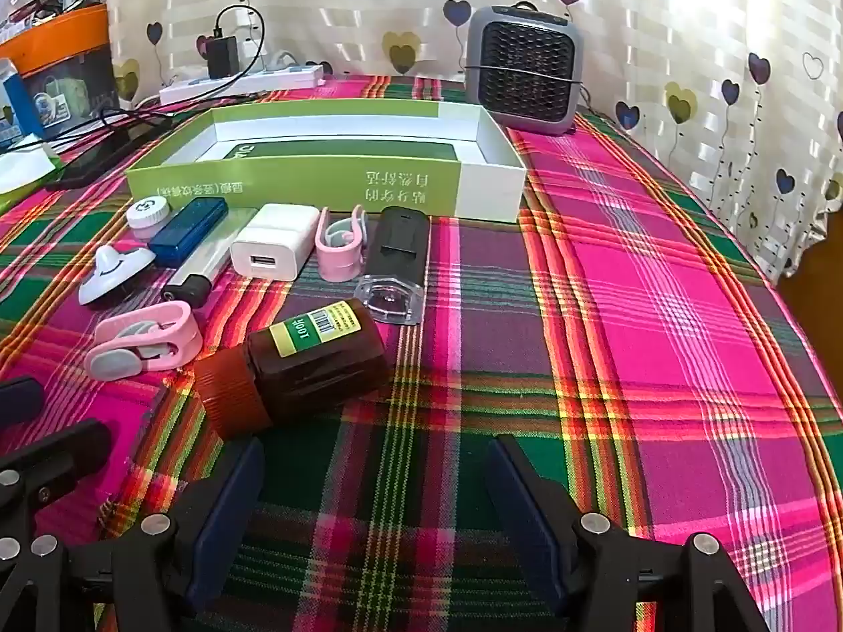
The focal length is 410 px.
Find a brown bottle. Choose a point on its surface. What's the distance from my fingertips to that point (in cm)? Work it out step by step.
Where the fingertips would meet: at (375, 450), depth: about 12.9 cm
Brown bottle: at (305, 363), depth: about 11.3 cm
Forward = object depth - fingertip depth = 11.3 - 12.9 = -1.6 cm
Right of the fingertips: about -1.9 cm
Down from the fingertips: about -2.9 cm
Distance = sqrt(forward^2 + right^2 + down^2) = sqrt((-1.6)^2 + (-1.9)^2 + (-2.9)^2) = 3.8 cm
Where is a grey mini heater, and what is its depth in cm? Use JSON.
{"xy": [525, 56], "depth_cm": 30.6}
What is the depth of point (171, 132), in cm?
37.8
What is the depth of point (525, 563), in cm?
7.7
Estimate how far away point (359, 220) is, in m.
0.195
